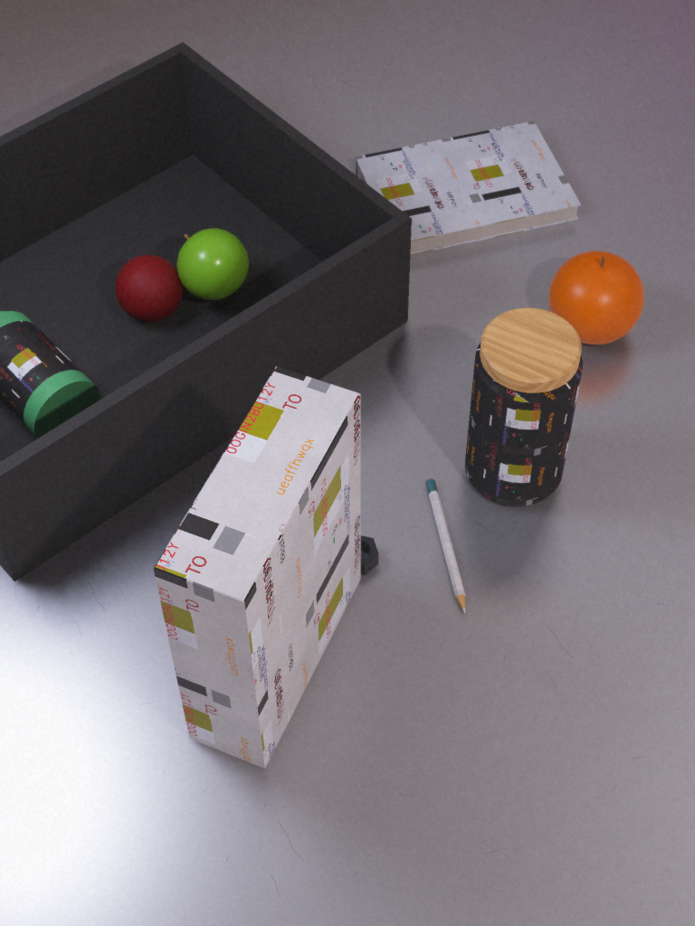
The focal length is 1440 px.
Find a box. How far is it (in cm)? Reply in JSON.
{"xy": [265, 564], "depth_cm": 82.8}
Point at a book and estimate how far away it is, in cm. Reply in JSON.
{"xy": [472, 185], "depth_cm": 131.2}
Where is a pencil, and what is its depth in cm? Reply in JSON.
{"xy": [446, 543], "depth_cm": 109.0}
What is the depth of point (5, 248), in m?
1.27
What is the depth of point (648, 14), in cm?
149.3
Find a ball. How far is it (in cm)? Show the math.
Pixel: (148, 288)
Opposite edges: (115, 288), (182, 288)
Span in pixels = 182 - 115 = 67 px
Actual span: about 5.6 cm
Distance = focal length * actual span / span in pixels = 1440 * 5.6 / 67 = 120.4 cm
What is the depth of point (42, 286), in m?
1.26
